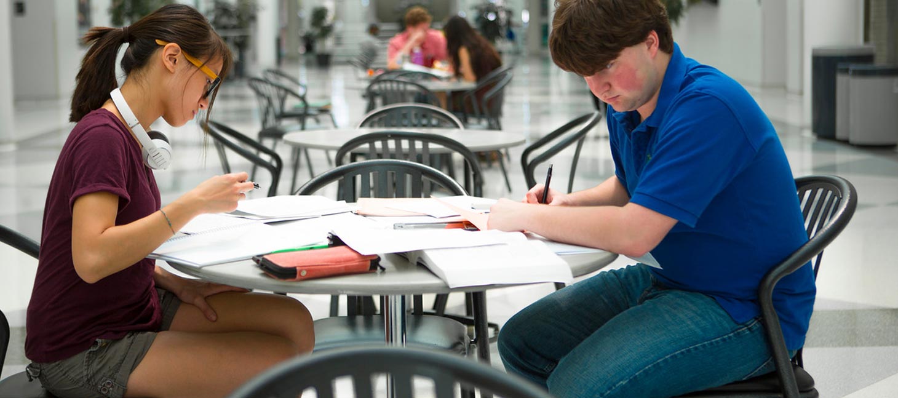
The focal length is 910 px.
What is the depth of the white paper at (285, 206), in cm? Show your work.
Endpoints: (230, 213), (353, 203)
True size ≈ 28.3 cm
Size in pixels = √((353 − 230)² + (213 − 203)²) = 123 px
Depth = focal length × true size ÷ size in pixels = 910 × 28.3 ÷ 123 = 209.4 cm
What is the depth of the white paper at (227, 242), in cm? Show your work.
Endpoints: (159, 259), (316, 230)
True size ≈ 30.9 cm
Size in pixels = √((316 − 159)² + (259 − 230)²) = 160 px
Depth = focal length × true size ÷ size in pixels = 910 × 30.9 ÷ 160 = 175.7 cm
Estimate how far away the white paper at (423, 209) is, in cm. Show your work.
Endpoints: (394, 201), (459, 215)
True size ≈ 14.6 cm
Size in pixels = √((459 − 394)² + (215 − 201)²) = 66 px
Depth = focal length × true size ÷ size in pixels = 910 × 14.6 ÷ 66 = 201.3 cm
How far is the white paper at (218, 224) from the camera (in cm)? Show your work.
Endpoints: (178, 232), (252, 219)
True size ≈ 16.2 cm
Size in pixels = √((252 − 178)² + (232 − 219)²) = 75 px
Depth = focal length × true size ÷ size in pixels = 910 × 16.2 ÷ 75 = 196.6 cm
